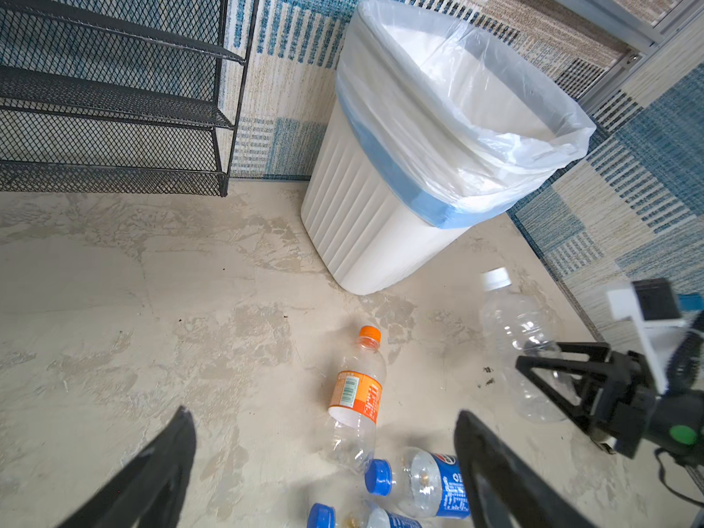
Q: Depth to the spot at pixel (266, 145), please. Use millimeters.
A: 492 mm or so.
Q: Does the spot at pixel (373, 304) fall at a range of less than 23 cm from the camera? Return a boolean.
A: false
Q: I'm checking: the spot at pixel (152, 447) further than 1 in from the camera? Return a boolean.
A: true
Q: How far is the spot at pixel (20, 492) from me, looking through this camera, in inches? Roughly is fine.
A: Its depth is about 9 in.
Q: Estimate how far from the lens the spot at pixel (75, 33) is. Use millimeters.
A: Maybe 282 mm.
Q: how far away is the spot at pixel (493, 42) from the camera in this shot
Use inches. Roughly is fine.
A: I'd say 16 in.
